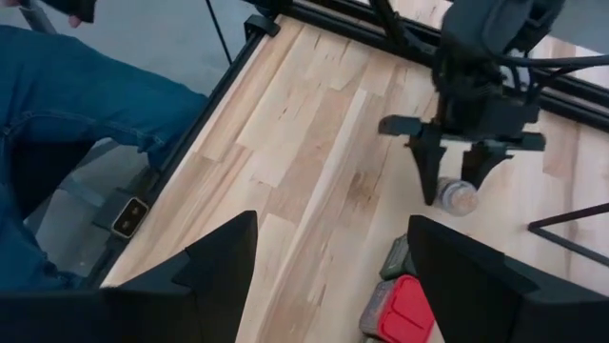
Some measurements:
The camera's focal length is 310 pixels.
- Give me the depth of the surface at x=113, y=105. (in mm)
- roughly 581 millimeters
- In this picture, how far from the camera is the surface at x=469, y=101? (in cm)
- roughly 31.8 centimeters
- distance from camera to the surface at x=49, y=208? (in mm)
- roughly 1001 millimeters
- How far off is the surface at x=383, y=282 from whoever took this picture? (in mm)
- roughly 356 millimeters
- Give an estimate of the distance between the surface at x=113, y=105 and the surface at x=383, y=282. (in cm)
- roughly 57.0 centimeters
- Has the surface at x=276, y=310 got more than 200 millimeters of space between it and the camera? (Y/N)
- Y
